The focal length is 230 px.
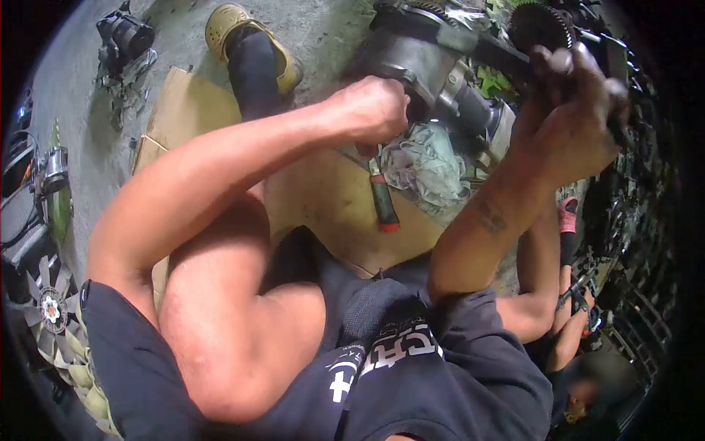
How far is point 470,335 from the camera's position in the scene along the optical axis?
0.208 m

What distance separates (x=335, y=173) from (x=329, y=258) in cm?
17.2

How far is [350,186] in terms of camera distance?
1.533ft

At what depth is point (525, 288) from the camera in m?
0.371

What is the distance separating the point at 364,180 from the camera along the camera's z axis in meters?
0.463

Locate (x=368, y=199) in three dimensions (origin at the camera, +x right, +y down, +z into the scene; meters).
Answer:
(0.051, -0.057, 0.475)

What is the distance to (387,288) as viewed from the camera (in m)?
0.409

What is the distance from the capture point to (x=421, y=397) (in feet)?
0.490

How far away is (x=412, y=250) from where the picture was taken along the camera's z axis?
0.516 m

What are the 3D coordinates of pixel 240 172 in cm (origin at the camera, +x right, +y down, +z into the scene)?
(-7.2, -3.7, 14.2)

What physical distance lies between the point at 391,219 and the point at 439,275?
0.230 m

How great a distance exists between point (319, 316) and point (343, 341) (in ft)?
0.201

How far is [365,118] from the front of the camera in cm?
18.5

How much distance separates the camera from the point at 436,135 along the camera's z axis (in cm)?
39.1

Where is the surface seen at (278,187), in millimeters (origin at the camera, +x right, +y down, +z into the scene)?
(-138, -82, 455)
